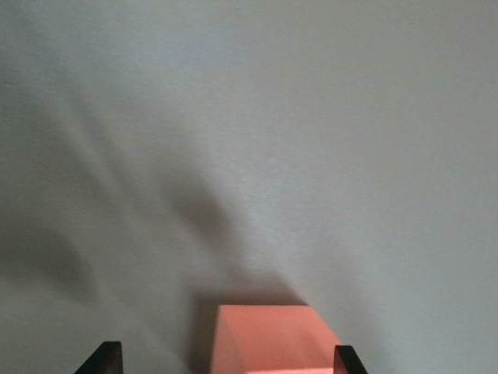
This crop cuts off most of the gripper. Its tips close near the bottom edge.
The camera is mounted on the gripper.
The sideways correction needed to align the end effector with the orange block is 2.0 cm to the right.
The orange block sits 16.9 cm from the camera.
